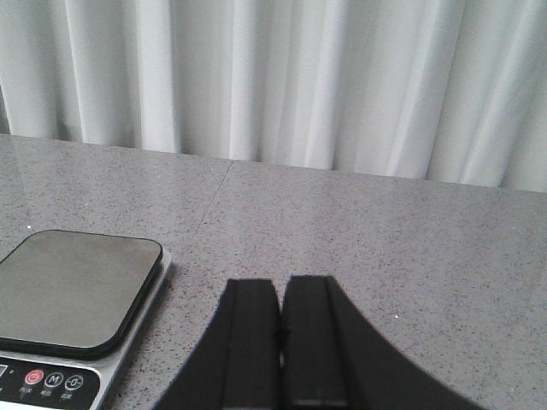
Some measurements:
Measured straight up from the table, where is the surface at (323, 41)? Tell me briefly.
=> Its height is 19.9 cm.
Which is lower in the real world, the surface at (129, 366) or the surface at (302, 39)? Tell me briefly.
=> The surface at (129, 366) is lower.
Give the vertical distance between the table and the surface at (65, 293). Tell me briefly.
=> Its height is 3.6 cm.
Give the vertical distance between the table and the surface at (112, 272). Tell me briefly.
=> It's 3.6 cm up.
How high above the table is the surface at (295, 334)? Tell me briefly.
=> It's 22.1 cm up.
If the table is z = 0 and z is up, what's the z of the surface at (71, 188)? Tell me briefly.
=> Its height is 0.0 cm.
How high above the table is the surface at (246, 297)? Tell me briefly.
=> Its height is 21.9 cm.
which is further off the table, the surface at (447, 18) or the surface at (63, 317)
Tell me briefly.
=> The surface at (447, 18) is higher.
